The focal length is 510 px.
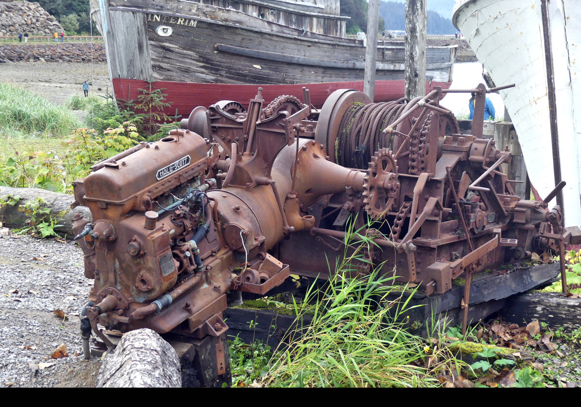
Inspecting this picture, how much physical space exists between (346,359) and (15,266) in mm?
3622

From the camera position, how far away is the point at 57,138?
10.8 meters

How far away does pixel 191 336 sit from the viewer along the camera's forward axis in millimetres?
3188

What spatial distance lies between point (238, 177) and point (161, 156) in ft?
2.82

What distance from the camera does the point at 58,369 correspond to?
3.20 m

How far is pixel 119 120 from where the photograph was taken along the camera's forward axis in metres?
9.87

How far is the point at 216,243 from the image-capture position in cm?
348

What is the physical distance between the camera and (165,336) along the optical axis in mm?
3201

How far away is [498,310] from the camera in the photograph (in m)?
5.20

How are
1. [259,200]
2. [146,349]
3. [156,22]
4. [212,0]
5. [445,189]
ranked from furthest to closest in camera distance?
[212,0] → [156,22] → [445,189] → [259,200] → [146,349]

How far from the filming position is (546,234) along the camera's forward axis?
525cm

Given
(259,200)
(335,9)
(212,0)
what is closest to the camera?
(259,200)

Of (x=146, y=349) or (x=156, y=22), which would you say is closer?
(x=146, y=349)

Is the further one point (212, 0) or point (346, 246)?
point (212, 0)

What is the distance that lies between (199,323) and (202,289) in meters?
0.23

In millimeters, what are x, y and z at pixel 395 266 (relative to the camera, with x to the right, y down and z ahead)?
(877, 525, 4281)

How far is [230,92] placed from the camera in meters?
11.9

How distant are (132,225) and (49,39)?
29.1 meters

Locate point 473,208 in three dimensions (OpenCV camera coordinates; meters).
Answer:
(1.67, 0.04, 4.68)

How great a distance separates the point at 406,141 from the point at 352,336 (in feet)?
6.74

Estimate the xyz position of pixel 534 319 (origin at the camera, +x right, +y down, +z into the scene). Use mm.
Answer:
(2361, 1118, 4953)

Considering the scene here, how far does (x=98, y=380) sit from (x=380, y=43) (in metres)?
14.9

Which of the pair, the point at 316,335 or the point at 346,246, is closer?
the point at 316,335
